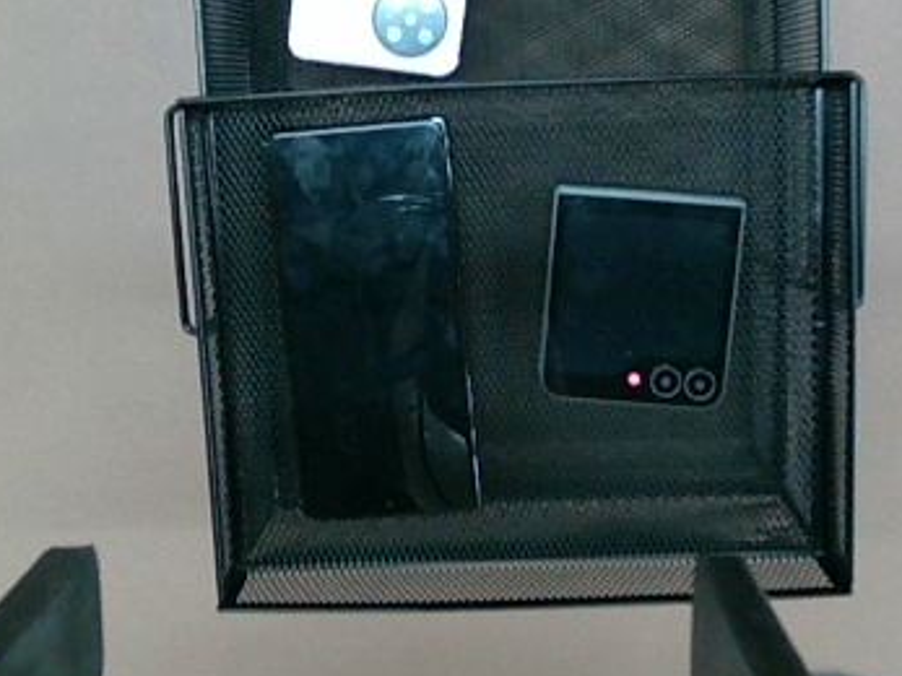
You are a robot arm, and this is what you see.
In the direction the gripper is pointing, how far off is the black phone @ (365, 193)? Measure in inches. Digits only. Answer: 9.7
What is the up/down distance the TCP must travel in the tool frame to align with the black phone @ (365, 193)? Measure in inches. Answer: up: 1.5
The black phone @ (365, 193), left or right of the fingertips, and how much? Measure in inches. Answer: left: 1.2
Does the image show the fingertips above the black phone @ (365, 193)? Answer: no
